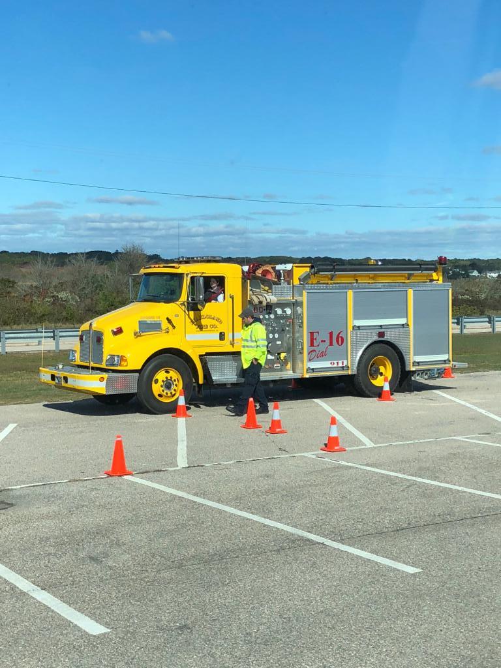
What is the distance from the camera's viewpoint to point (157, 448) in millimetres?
11055

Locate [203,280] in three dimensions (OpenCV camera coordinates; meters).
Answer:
(-0.85, -0.98, 14.98)

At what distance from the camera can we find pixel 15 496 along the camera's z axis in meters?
8.40

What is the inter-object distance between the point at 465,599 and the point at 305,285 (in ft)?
35.7

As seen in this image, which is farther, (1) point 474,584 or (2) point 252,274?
(2) point 252,274

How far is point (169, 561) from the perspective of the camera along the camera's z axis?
6.22m

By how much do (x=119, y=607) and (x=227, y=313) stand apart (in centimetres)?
1011

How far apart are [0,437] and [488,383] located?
1172 cm

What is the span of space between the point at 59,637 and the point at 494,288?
2399 inches

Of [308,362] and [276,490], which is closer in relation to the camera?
[276,490]

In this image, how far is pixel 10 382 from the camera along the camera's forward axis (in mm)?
19594

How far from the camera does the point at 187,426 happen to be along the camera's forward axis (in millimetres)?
12961

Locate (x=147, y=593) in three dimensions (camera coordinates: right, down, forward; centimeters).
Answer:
(-69, 173, 550)

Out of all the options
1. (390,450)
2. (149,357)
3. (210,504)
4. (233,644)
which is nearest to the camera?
(233,644)

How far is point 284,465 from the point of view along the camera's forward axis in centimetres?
995

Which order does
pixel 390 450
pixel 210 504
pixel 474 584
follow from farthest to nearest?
pixel 390 450, pixel 210 504, pixel 474 584

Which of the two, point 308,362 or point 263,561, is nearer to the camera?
point 263,561

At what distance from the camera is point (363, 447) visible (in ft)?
37.0

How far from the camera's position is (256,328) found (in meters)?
14.0

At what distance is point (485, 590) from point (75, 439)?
745cm

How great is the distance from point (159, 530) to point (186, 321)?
7.86 m

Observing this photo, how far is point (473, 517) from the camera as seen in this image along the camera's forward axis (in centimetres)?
749

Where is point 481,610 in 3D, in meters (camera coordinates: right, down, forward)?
(1.45, 1.73, 5.18)
